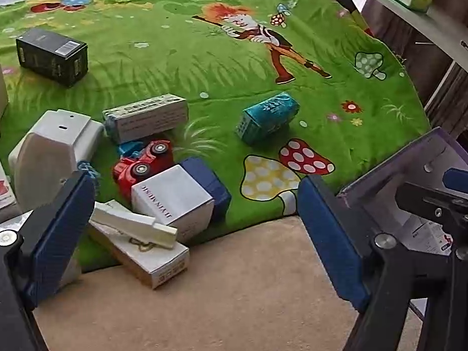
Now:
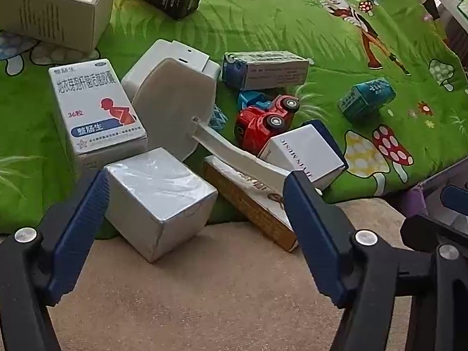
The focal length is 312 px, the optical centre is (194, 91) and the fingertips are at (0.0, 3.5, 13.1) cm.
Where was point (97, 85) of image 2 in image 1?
out of view
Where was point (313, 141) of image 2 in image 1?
[176, 182]
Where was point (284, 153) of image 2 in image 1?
[143, 198]
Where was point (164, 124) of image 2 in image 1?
[41, 188]
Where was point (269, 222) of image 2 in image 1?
[132, 265]
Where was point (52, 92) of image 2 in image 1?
out of view
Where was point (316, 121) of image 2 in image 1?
[195, 158]
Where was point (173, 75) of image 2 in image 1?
[39, 146]
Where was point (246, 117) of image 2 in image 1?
[118, 169]
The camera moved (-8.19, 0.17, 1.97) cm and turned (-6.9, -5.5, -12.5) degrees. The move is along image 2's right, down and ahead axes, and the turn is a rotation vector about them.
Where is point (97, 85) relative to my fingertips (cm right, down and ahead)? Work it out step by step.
Match in image 1: out of view, so can't triangulate
Estimated depth: about 17.9 cm
Right of the camera: about -5.8 cm
Down from the camera: about -0.3 cm
Offset = (right, down, depth) - fingertips = (-5.8, -0.3, 17.9) - (0.0, 3.5, 13.1) = (-5.8, -3.8, 4.8) cm
If I closed now, would that point be between the fingertips? no
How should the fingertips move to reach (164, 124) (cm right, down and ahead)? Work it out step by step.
Match in image 1: (41, 188)
Lens distortion: too large to triangulate
Estimated depth: about 19.4 cm
Right of the camera = (x - centre x) * depth / focal length = (164 - 194) * 19.4 / 312 = -1.9 cm
Down from the camera = (y - centre y) * depth / focal length = (124 - 91) * 19.4 / 312 = 2.1 cm
Offset = (right, down, depth) - fingertips = (-1.9, 2.1, 19.4) - (0.0, 3.5, 13.1) = (-1.9, -1.4, 6.3) cm
If I closed now, would that point be between the fingertips? no
